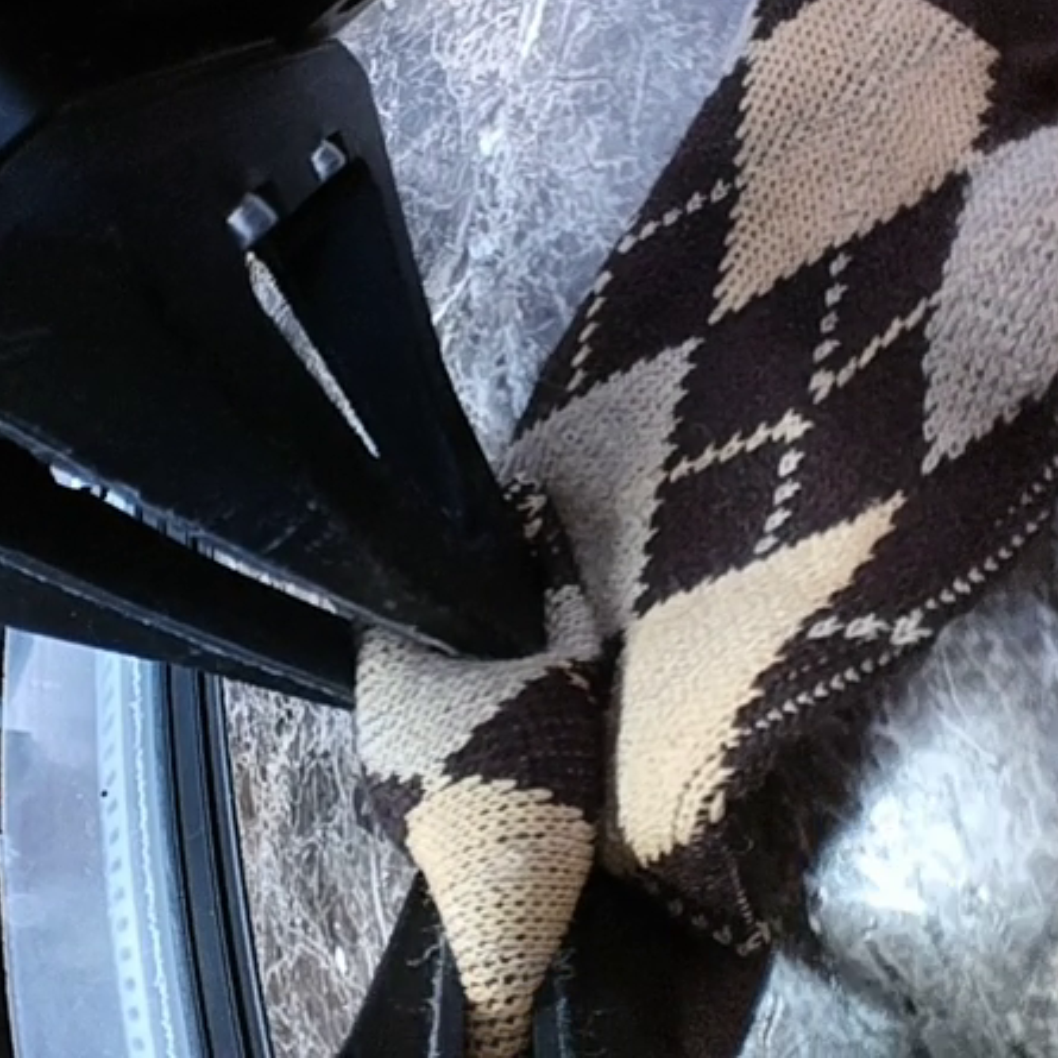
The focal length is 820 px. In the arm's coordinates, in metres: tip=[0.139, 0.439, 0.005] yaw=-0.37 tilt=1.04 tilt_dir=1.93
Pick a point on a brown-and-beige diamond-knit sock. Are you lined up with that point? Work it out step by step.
Brown-and-beige diamond-knit sock: pixel (828, 381)
Going straight down, the gripper lands at: (554, 889)
Offset right in the image ≈ 0.045 m
Offset up in the image ≈ 0.057 m
Image right, in the arm's axes = (cos(yaw), sin(yaw)) = (cos(-0.37), sin(-0.37)) = (0.932, -0.362)
Image up, in the arm's axes = (-sin(yaw), cos(yaw)) = (0.362, 0.932)
Move = offset right × image right + offset up × image up = 0.045 × (0.932, -0.362) + 0.057 × (0.362, 0.932) = (0.063, 0.037) m
New position = tip + move = (0.139, 0.439) + (0.063, 0.037) = (0.202, 0.476) m
Distance to move = √(0.063² + 0.037²) = 0.073 m
Lined up (within 0.02 m)? 0.073 ≥ 0.02, so no
